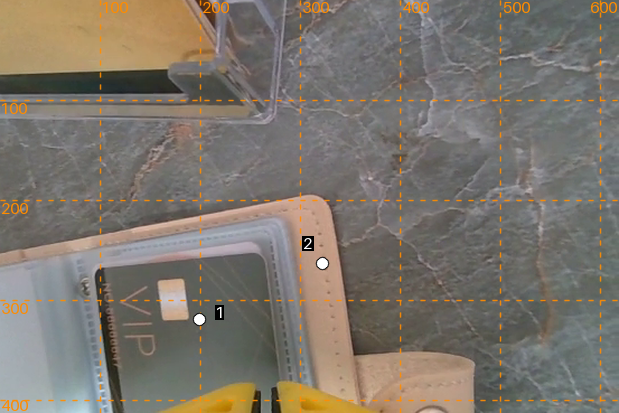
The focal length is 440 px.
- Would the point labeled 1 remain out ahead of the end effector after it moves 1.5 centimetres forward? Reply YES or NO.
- YES.
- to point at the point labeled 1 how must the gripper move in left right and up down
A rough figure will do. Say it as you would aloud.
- Left by two centimetres, up by zero centimetres.
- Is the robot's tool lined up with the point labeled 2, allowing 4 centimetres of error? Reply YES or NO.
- YES.
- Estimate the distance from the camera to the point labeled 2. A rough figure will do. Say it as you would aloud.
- Eleven centimetres.
